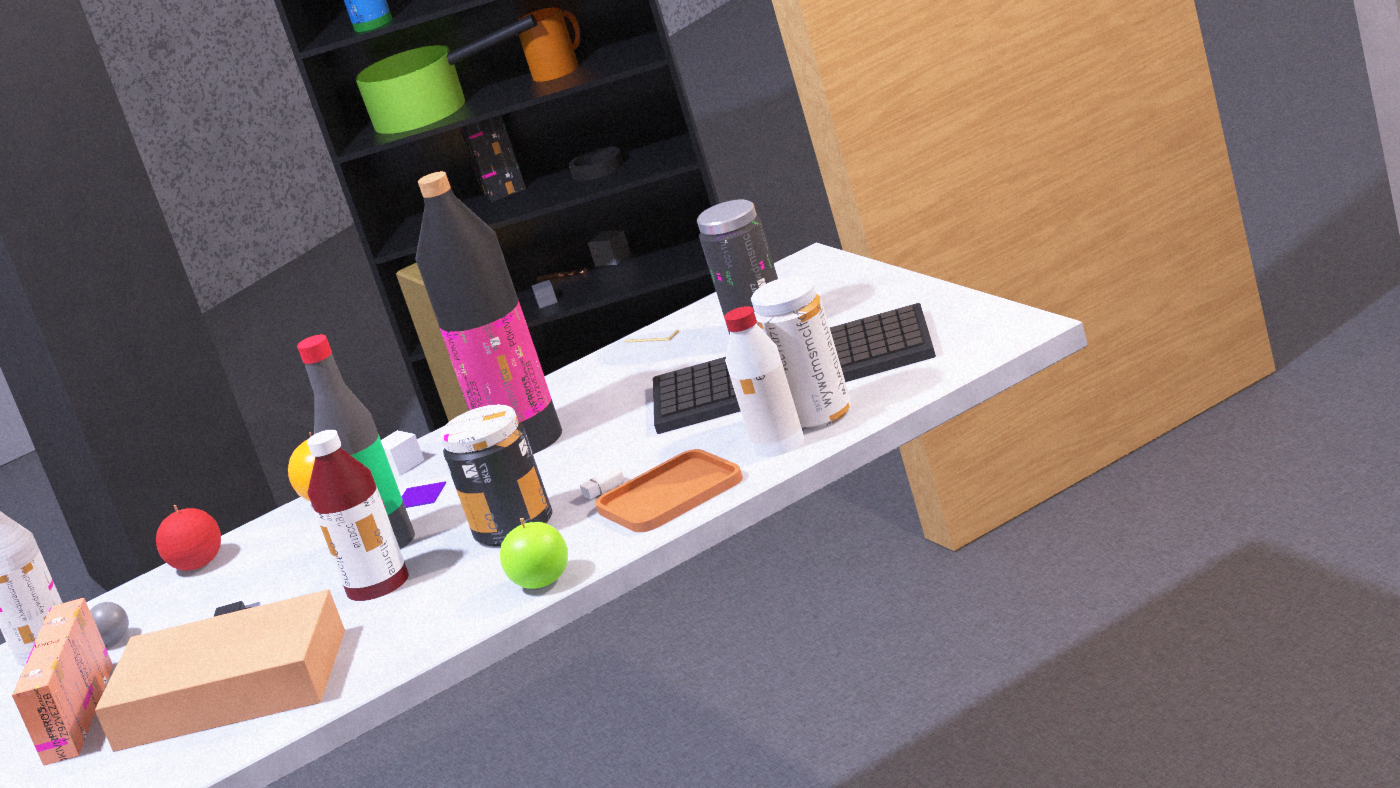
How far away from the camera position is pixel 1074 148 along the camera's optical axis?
12.387 feet

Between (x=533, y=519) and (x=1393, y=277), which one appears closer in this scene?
(x=533, y=519)

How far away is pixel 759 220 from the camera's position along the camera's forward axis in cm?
286.5

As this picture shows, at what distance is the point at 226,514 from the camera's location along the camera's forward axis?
426.2 centimetres

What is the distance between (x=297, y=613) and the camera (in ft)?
8.165

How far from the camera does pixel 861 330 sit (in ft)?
9.207

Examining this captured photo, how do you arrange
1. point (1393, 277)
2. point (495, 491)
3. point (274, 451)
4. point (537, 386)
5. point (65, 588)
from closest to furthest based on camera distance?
point (495, 491)
point (537, 386)
point (1393, 277)
point (65, 588)
point (274, 451)

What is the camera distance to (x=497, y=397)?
9.093 feet

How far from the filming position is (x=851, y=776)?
10.996ft

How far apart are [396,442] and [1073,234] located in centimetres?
132.0

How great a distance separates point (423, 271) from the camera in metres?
2.736

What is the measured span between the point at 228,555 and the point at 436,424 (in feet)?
6.339

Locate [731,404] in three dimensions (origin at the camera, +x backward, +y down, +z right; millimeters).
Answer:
(-2741, 11, 33)

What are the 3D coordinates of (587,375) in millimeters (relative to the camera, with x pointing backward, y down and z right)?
(-2962, -21, -126)

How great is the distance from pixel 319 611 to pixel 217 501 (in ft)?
5.972

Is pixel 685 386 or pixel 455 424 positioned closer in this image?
pixel 455 424

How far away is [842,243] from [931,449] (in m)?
0.324
